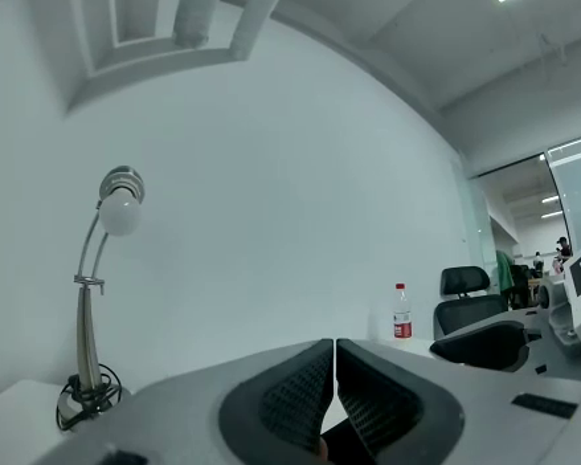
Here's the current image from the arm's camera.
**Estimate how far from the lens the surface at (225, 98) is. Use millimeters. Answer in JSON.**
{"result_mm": 634}

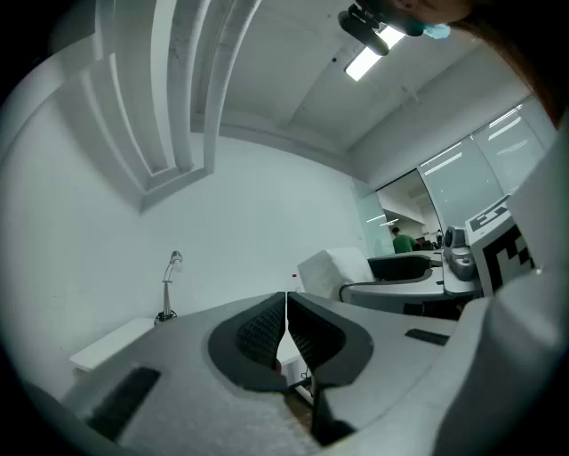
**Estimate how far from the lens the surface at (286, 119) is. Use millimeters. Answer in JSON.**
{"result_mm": 1856}

